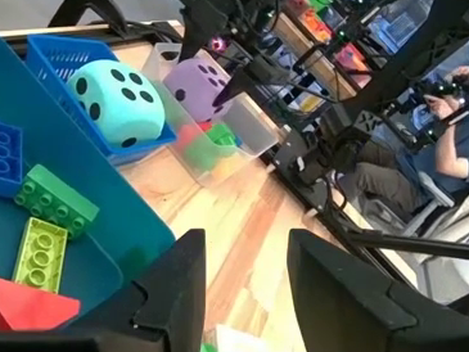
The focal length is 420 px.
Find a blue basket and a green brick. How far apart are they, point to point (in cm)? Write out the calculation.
Blue basket: at (59, 55), depth ≈ 44.5 cm
Green brick: at (48, 197), depth ≈ 33.3 cm
Gap across the image ≈ 14.9 cm
Depth gap = 44.5 - 33.3 = 11.2 cm
Distance = sqrt(gap across the image^2 + depth gap^2) = sqrt(14.9^2 + 11.2^2) = 18.6 cm
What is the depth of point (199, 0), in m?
0.485
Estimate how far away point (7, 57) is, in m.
0.355
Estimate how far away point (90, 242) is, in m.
0.369
